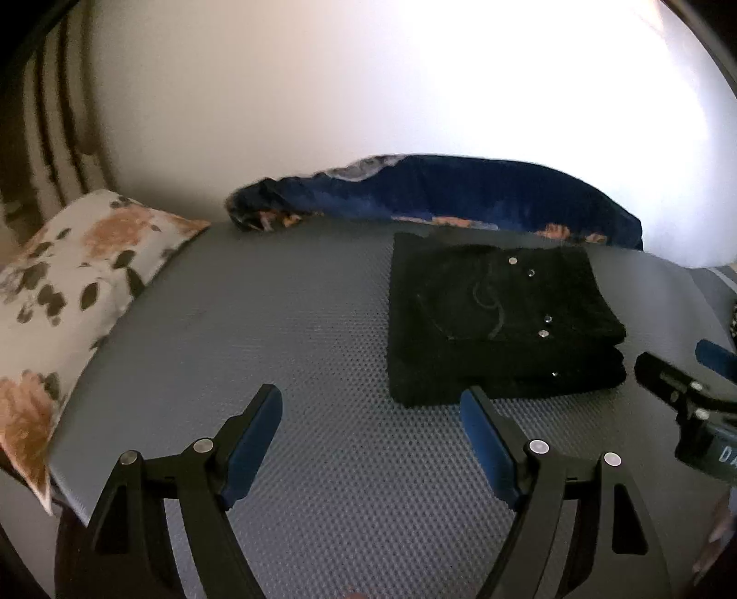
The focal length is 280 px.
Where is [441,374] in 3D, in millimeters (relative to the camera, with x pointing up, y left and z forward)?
(-51, -58, 216)

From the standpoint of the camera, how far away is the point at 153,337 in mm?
307

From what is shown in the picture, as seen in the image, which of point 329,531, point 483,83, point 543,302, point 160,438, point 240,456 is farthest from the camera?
point 483,83

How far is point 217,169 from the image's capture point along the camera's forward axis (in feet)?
1.692

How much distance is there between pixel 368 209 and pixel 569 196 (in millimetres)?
349

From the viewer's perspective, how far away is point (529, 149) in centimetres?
38.8

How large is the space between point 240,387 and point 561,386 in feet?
1.002

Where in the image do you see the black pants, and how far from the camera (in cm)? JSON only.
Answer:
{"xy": [500, 318], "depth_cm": 26.0}

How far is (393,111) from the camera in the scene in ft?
1.314

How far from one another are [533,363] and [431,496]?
0.453 feet

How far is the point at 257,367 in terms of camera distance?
27.1 centimetres

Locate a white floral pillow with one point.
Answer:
[69,295]

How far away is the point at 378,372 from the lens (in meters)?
0.260

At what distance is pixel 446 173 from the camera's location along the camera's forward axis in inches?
15.28

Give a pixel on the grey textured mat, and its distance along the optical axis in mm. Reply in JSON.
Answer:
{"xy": [300, 332], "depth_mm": 303}

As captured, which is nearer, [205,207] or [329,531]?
[329,531]

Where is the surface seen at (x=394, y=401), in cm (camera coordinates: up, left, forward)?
(-7.3, -2.2, 22.0)

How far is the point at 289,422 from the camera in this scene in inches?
8.91

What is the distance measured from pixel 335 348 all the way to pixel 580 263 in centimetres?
30.5

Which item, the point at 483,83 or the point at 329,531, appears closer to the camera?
the point at 329,531
